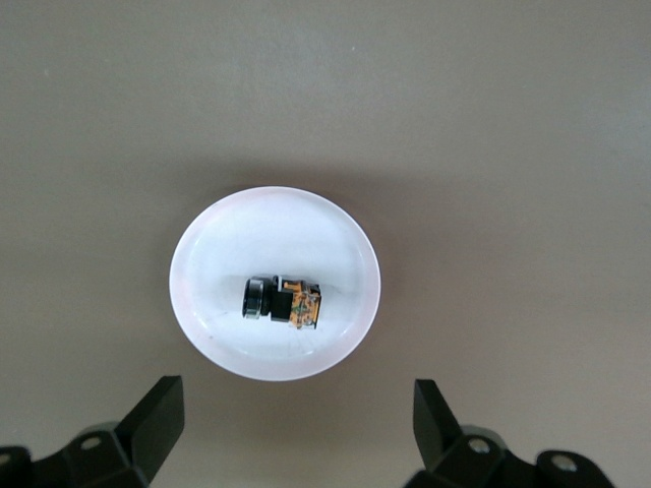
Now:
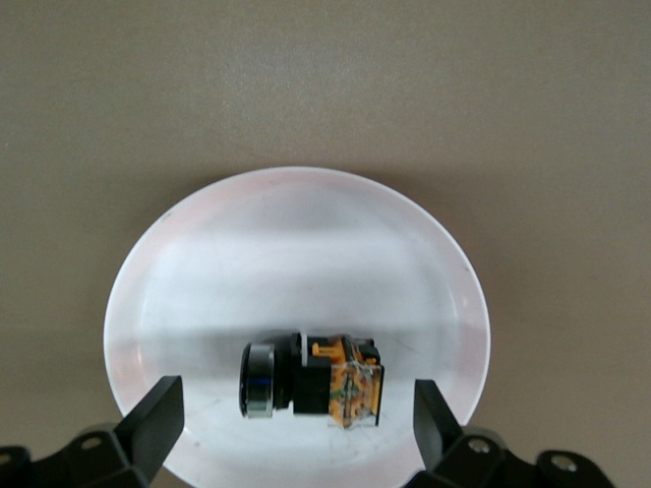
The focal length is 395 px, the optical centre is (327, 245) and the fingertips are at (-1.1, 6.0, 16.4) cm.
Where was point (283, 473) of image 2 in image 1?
[260, 357]
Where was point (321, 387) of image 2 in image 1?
[287, 304]
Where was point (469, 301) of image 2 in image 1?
[371, 268]
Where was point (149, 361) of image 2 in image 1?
[190, 286]
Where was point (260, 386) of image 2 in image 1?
[254, 301]
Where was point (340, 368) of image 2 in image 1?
[298, 294]
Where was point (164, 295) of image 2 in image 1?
[203, 248]
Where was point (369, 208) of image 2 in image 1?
[323, 211]
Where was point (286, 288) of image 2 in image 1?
[272, 250]
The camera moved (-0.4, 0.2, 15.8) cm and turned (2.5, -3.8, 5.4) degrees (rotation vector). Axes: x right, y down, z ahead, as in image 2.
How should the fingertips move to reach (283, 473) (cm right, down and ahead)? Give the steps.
Same point in image 1: (260, 357)
Lens distortion: small
Without the rotation = (260, 357) rotated by (-2.5, 3.8, -5.4) degrees = (298, 379)
Shift in y = 379 − 473 = -94 px
Pixels from centre = 379 − 245 = 134 px
Depth = (focal length × move down − pixels from centre × move ahead) ÷ shift = (395 × 0.2 − 134 × 15.8) ÷ (-94) = (79 − 2117.2) ÷ (-94) = -2038.2 ÷ (-94) = 21.7 cm
Right of the camera ≈ -2.5 cm
Down from the camera ≈ 12.7 cm
Offset = (right, down, depth) − fingertips = (-2.5, 12.7, 21.7) − (-1.1, 6.0, 16.4) = (-1.4, 6.7, 5.3) cm
Would closing now pinch that exact spot? no
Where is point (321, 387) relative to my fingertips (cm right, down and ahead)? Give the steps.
Same point in image 1: (287, 304)
Lens distortion: small
Without the rotation = (287, 304) rotated by (-2.5, 3.8, -5.4) degrees = (320, 324)
Shift in y = 324 − 387 = -63 px
Pixels from centre = 324 − 245 = 79 px
Depth = (focal length × move down − pixels from centre × move ahead) ÷ shift = (395 × 0.2 − 79 × 15.8) ÷ (-63) = (79 − 1248.2) ÷ (-63) = -1169.2 ÷ (-63) = 18.6 cm
Right of the camera = (x − centre x) × depth ÷ focal length = (321 − 327) × 18.6 ÷ 395 = -0.3 cm
Down from the camera = (y − centre y) × depth ÷ focal length = (387 − 245) × 18.6 ÷ 395 = 6.7 cm
Offset = (right, down, depth) − fingertips = (-0.3, 6.7, 18.6) − (-1.1, 6.0, 16.4) = (0.8, 0.7, 2.2) cm
Would closing now pinch that exact spot? no
